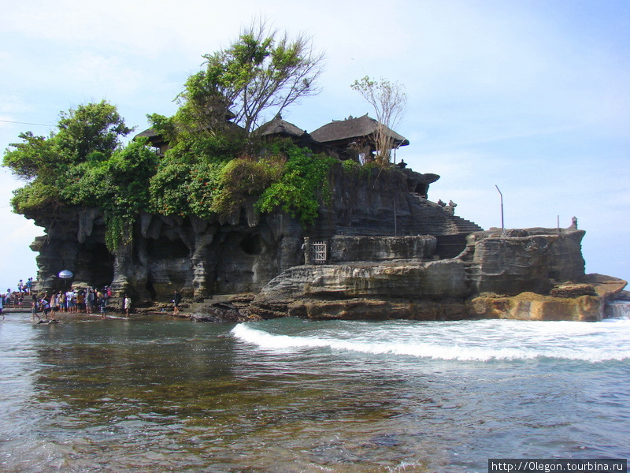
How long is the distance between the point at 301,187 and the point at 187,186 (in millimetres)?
5660

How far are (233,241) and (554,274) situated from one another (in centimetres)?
1500

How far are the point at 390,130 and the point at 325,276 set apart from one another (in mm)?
13493

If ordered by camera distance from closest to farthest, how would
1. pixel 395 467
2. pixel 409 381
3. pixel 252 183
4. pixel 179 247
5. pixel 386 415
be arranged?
pixel 395 467
pixel 386 415
pixel 409 381
pixel 252 183
pixel 179 247

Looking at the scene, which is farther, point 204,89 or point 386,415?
point 204,89

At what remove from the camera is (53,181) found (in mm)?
26734

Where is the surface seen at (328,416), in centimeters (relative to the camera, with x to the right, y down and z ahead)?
(17, 223, 611)

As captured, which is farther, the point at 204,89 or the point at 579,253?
the point at 204,89

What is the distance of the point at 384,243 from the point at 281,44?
12.2m

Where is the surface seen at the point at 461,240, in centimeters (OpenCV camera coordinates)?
(687, 20, 2320)

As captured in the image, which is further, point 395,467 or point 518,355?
point 518,355

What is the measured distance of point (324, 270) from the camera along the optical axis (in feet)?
62.8

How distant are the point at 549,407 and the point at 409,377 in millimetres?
2447

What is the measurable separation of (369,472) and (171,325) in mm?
16394

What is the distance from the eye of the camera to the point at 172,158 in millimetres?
25516

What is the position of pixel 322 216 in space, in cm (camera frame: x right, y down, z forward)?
(35, -95, 2330)

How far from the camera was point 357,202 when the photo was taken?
25.2m

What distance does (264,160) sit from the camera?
23.3 metres

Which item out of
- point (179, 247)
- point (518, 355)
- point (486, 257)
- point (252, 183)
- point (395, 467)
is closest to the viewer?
point (395, 467)

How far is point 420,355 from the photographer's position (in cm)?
1072

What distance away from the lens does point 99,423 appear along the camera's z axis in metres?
5.84

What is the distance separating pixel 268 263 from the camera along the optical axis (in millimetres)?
23812

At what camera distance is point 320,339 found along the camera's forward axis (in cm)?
1339
